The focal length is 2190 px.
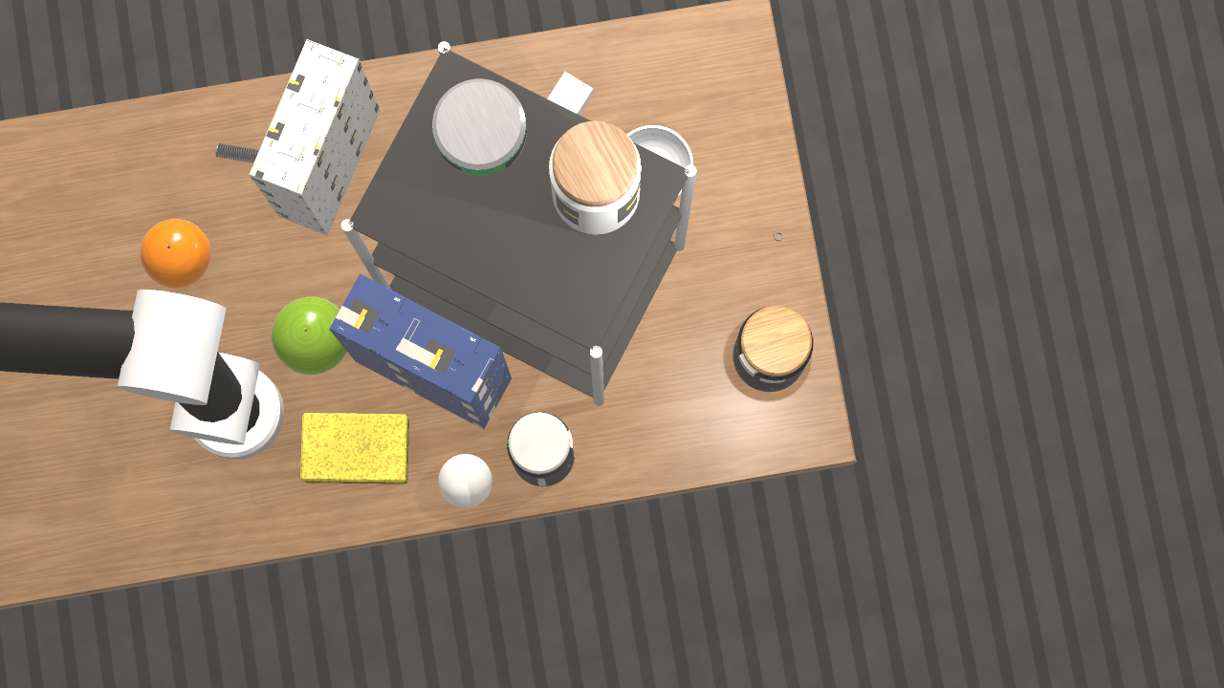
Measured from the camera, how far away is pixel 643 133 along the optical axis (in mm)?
2370

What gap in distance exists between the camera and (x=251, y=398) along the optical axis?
2.207 metres

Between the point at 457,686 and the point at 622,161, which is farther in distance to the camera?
the point at 457,686

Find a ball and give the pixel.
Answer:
(465, 481)

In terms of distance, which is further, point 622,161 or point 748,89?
point 748,89

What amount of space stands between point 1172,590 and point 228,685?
127.6 centimetres

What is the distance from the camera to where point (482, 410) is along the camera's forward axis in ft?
7.354

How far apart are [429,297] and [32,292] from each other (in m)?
0.428

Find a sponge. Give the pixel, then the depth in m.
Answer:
(355, 448), 2.310 m

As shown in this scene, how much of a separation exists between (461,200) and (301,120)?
0.839ft

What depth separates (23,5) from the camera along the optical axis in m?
3.084

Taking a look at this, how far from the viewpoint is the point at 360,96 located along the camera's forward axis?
226.6 cm

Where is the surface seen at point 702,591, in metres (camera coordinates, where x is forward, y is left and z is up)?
(2.958, -0.122, -0.334)

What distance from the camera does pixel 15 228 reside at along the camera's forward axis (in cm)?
237.6

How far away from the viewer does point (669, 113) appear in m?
2.394

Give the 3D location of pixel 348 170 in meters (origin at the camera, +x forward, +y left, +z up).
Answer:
(2.351, 0.282, 0.186)

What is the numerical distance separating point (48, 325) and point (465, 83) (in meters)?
0.437

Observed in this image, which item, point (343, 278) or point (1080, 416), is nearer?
point (343, 278)

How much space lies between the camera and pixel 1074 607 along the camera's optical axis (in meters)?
2.954
